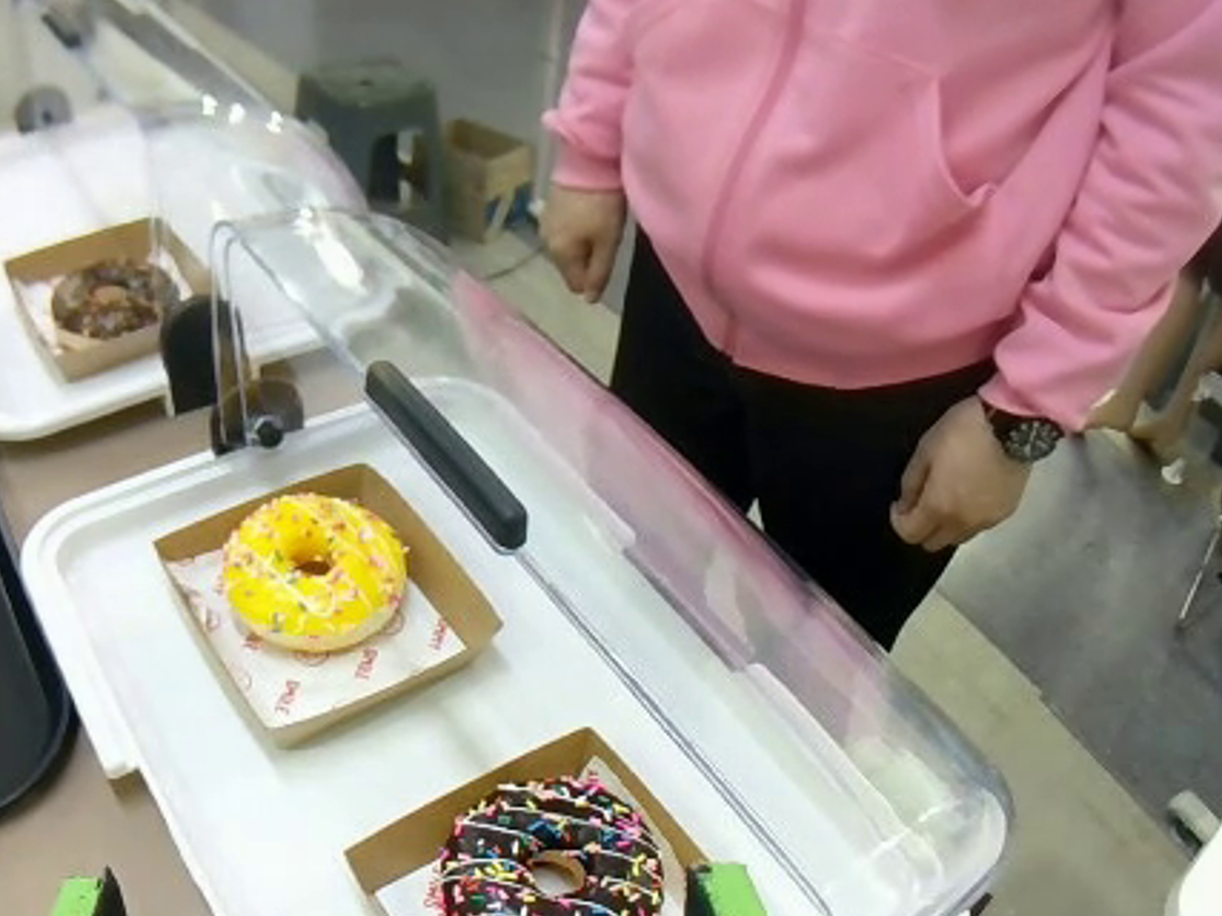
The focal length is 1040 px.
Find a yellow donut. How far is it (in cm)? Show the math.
Position in the image: (313, 565)
Edge pixels: (224, 573), (404, 573)
Apparent span = 404 − 224 = 180 px
Physical span ≈ 9.1 cm
Depth = focal length × physical span / apparent span = 1040 × 9.1 / 180 = 52.6 cm
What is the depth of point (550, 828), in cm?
41.9
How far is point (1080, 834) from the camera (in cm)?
140.3
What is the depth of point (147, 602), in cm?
53.6
